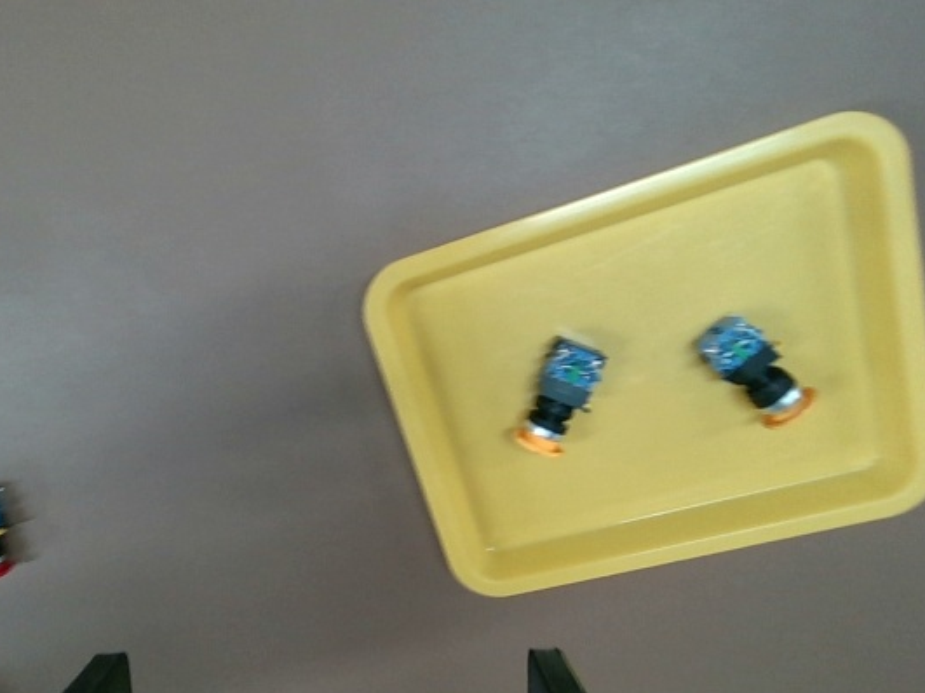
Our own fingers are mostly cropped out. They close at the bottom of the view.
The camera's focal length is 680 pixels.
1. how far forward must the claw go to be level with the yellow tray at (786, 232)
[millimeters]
281 mm
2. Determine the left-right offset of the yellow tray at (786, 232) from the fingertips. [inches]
right 10.9 in
